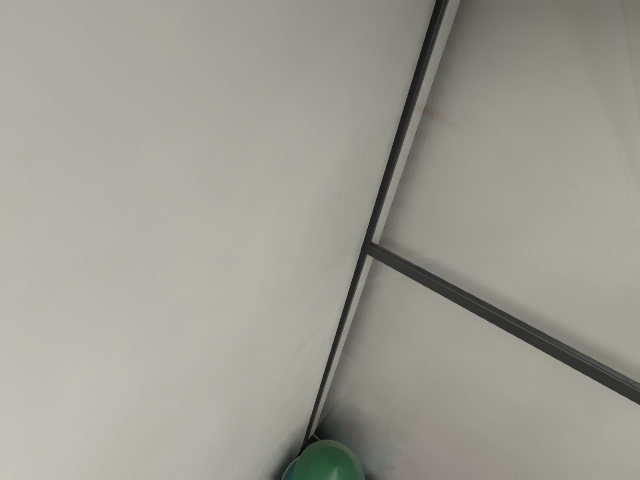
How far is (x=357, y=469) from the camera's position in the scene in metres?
0.698

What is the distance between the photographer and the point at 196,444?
13.52 inches

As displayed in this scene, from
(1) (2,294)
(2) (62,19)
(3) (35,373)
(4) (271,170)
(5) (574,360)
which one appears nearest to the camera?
(2) (62,19)

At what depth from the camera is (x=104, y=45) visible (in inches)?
4.58

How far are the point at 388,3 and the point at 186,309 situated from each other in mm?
286

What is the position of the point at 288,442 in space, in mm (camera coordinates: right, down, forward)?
(-78, 501, 768)

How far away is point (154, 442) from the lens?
0.272 meters

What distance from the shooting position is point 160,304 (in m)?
0.201

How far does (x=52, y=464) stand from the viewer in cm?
19.0

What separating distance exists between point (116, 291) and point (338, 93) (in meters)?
0.211

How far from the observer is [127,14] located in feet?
0.386

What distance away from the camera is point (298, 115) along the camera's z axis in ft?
0.738

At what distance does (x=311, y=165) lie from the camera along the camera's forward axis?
27.0 centimetres

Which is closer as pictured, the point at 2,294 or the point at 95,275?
the point at 2,294

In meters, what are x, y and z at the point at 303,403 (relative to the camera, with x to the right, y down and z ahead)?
(-0.037, 0.368, 0.699)

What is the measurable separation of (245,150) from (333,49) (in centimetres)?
10.1

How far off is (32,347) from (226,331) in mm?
149

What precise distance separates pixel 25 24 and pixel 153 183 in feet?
0.237

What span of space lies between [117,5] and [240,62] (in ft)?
0.203

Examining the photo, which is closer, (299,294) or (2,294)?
(2,294)

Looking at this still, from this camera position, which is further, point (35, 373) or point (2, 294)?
point (35, 373)

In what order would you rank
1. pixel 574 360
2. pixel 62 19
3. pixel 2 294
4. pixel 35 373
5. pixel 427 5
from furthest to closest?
pixel 574 360 → pixel 427 5 → pixel 35 373 → pixel 2 294 → pixel 62 19

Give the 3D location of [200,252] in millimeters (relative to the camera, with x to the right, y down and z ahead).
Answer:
(-80, 8, 209)
